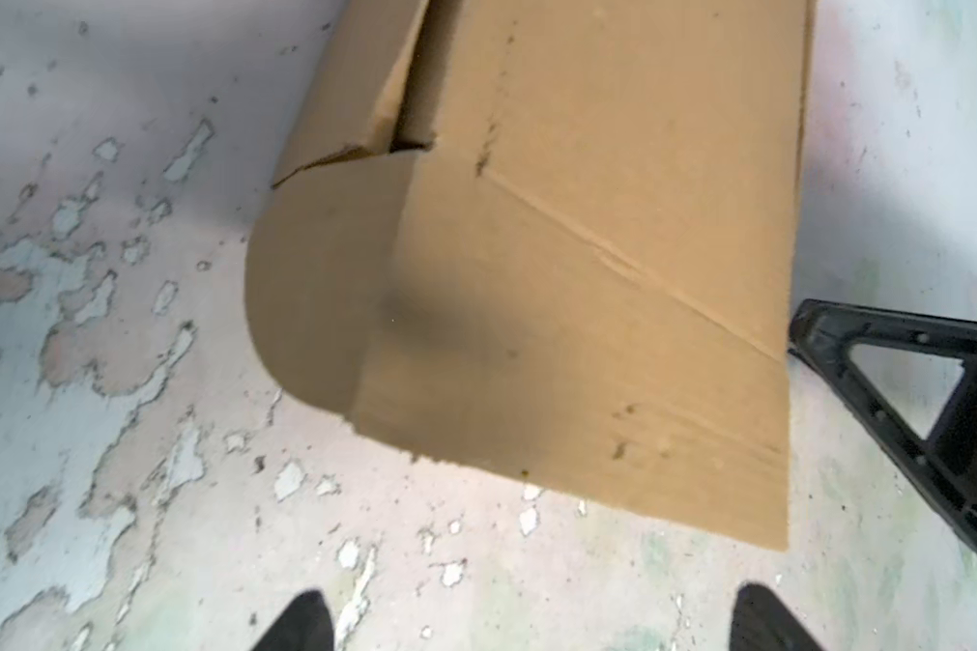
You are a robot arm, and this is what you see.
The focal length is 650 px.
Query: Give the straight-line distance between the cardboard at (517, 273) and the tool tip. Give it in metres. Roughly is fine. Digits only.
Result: 0.06
